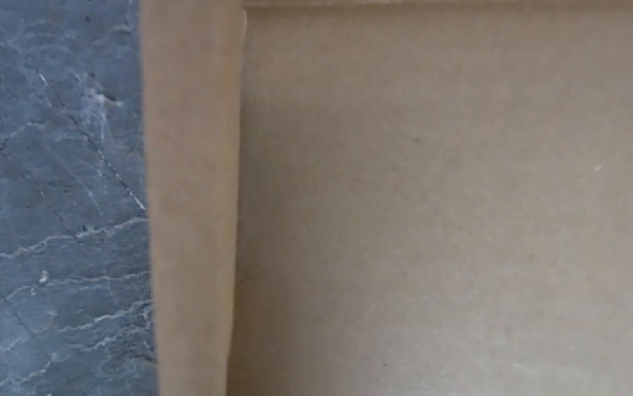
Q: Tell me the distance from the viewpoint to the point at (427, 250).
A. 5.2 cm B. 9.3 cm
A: B
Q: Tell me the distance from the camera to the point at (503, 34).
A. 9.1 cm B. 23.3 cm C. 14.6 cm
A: A
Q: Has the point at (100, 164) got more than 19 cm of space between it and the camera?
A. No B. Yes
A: A
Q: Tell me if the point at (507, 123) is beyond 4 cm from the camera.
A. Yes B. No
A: A
